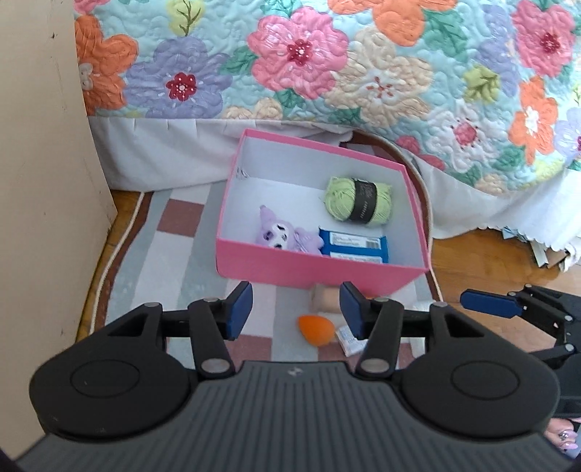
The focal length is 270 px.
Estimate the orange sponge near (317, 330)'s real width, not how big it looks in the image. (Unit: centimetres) I'd estimate 4.1 cm.
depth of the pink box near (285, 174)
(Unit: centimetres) 48.0 cm.
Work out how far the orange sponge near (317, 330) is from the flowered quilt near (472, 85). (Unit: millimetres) ~409 mm
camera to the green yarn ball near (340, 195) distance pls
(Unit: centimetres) Around 43.5 cm.
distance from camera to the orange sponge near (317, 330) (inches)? 13.1 in from the camera.
